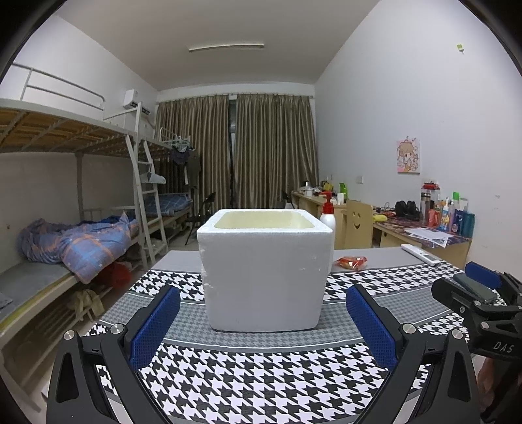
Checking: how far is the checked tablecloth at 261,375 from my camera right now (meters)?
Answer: Close to 0.196 meters.
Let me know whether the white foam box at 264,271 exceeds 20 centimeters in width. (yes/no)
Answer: No.
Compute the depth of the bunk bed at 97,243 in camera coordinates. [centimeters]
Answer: About 100.2 centimeters.
